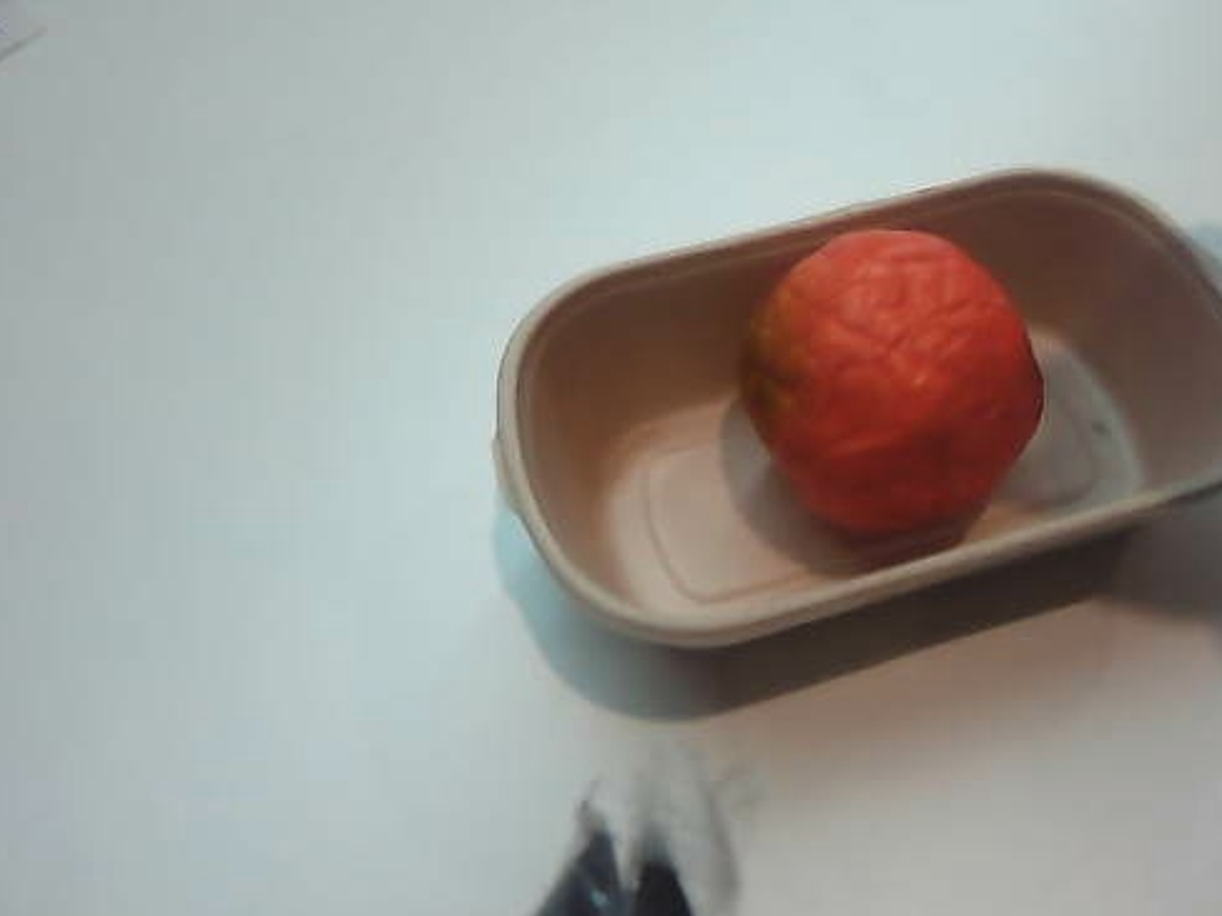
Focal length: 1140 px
What's the grasp width for the orange near (892, 382)? Tell me briefly.
Close to 69 millimeters.
camera to the orange near (892, 382) distance pls
Tell me briefly.
I'd say 260 millimeters.
